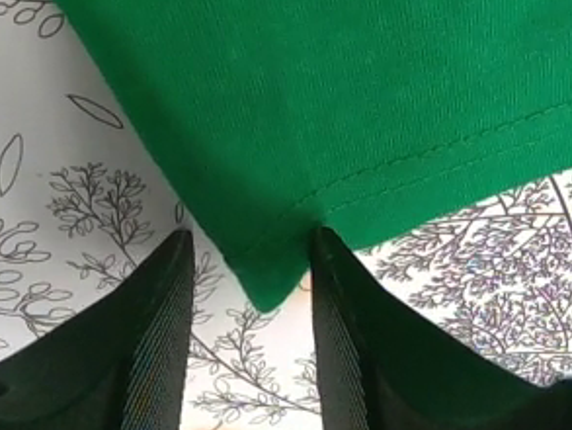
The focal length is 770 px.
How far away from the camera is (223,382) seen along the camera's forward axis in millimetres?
189

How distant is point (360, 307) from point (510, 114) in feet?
0.199

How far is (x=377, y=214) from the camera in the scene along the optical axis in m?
0.154

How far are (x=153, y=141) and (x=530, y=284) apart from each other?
10.2 centimetres

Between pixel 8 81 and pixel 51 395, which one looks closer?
pixel 51 395

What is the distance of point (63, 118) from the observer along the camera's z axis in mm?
125

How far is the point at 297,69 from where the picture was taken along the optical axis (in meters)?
0.126

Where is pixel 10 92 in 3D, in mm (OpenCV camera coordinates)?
(-44, -20, 120)

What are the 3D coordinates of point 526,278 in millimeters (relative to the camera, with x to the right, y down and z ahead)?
(56, 14, 184)

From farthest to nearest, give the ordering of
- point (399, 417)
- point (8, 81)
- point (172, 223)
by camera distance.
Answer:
1. point (172, 223)
2. point (8, 81)
3. point (399, 417)

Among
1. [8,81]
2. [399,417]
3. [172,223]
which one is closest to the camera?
[399,417]

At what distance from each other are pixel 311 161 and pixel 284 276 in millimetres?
30

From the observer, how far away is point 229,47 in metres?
0.120

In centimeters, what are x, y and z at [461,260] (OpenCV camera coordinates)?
(3.9, 1.0, 17.4)

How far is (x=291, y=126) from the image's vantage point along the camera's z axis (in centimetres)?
13.4

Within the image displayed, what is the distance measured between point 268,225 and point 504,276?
0.064m

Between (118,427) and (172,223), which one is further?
(172,223)

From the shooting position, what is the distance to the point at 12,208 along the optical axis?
0.449 feet

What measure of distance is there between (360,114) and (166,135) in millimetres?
34

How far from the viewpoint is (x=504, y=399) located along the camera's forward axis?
72 millimetres

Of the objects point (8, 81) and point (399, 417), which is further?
point (8, 81)

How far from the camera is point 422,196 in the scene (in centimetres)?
15.3
